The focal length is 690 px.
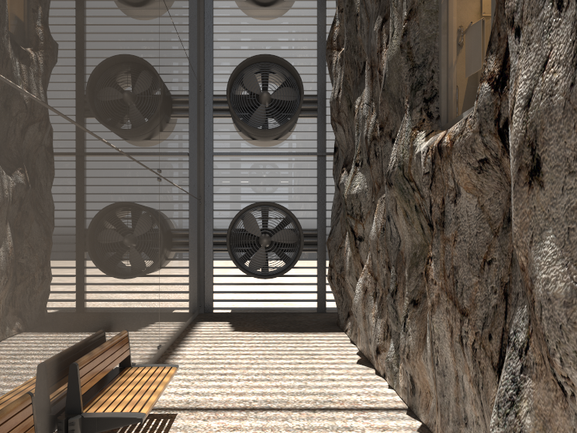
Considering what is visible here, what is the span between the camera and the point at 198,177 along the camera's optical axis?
49.5ft

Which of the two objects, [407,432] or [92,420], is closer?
[92,420]

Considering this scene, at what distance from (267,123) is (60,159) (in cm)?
1080

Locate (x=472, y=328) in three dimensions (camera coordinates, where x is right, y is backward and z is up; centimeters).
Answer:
(123, -461, -75)

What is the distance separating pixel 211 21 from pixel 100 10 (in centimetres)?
1000

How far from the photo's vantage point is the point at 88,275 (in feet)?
18.1

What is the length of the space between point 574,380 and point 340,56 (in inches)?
403

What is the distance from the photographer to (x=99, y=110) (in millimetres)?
5964

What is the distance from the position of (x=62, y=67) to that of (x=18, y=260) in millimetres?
1607

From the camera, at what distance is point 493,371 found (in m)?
4.25

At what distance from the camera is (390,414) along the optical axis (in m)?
6.46

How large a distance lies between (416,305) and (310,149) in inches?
380

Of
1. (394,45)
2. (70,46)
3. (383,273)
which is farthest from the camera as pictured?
(383,273)

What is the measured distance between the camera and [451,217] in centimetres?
497

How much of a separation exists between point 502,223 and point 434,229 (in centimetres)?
97

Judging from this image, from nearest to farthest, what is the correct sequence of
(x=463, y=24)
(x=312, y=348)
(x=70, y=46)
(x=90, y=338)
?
(x=70, y=46) < (x=90, y=338) < (x=463, y=24) < (x=312, y=348)

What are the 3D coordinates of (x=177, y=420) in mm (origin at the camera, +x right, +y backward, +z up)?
(-1016, -6186, -1859)

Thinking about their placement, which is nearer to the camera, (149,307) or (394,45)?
(394,45)

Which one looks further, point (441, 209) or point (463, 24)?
point (463, 24)

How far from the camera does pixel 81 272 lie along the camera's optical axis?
17.4ft

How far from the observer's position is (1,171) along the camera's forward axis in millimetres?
3699

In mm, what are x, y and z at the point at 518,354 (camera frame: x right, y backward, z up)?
(1242, -3741, -745)

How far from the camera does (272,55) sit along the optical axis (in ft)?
47.0
